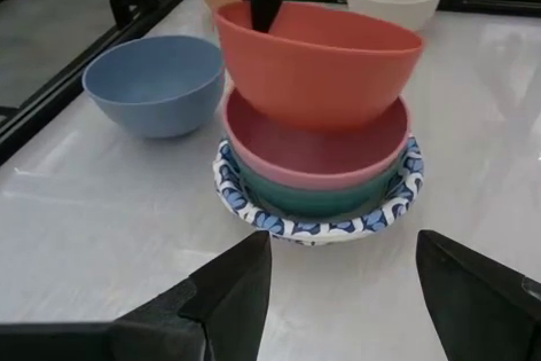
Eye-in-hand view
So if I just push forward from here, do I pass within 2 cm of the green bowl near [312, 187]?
No
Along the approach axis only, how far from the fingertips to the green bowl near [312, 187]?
5.8 in or so.
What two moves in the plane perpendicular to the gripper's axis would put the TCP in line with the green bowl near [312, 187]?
Move 0.3 in left and 1.4 in down.
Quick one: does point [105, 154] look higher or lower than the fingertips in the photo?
Point [105, 154] is higher in the photo.
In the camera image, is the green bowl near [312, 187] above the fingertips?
Yes.
